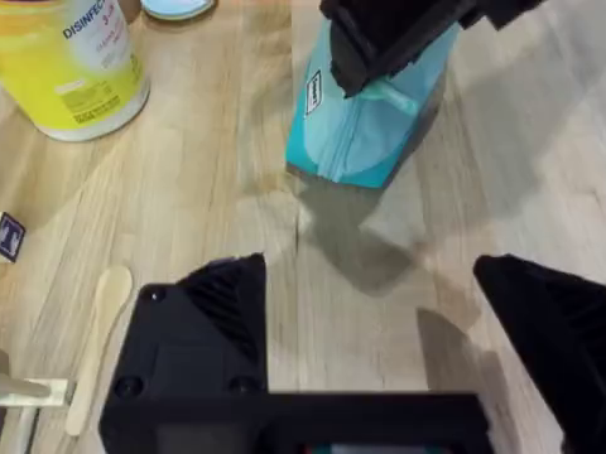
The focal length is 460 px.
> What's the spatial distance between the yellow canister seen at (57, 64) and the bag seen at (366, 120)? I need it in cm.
21.5 cm
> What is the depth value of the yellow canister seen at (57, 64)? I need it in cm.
30.8 cm
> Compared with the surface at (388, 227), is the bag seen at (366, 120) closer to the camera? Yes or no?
yes
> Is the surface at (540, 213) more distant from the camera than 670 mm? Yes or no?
no
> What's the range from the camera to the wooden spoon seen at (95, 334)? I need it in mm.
298 mm
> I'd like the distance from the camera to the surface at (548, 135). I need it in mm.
366 mm
